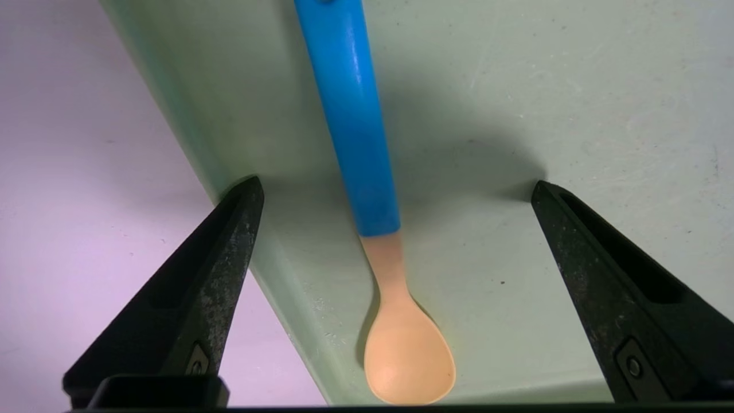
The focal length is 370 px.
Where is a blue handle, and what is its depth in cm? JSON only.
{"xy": [332, 19], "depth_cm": 9.2}
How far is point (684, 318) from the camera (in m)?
0.070
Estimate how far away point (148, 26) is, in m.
0.102
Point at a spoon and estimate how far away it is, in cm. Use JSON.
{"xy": [409, 360], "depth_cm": 17.1}
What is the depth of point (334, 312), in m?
0.160
